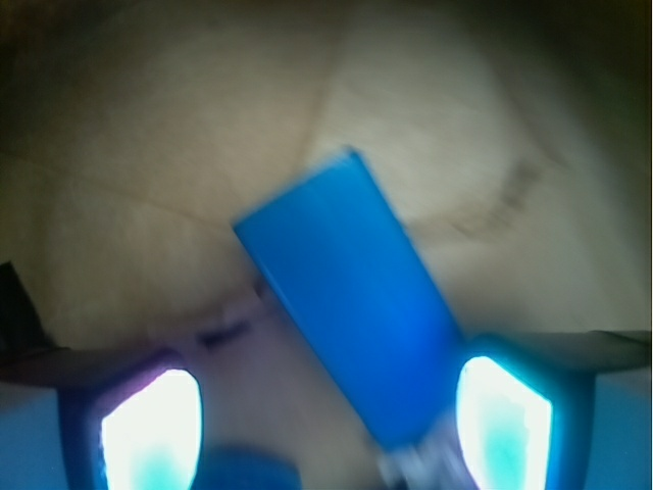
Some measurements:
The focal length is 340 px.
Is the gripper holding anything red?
No, nothing red

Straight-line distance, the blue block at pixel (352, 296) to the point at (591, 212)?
76 mm.

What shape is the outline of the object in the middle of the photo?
Rectangle

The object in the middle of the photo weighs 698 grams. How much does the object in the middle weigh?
698 grams

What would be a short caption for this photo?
Blue block on a pale surface

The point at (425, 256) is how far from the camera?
90 mm.

